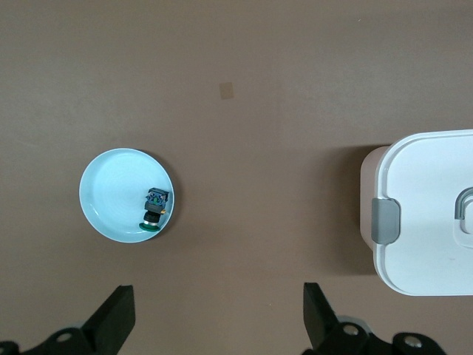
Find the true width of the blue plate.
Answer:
around 18.5 cm
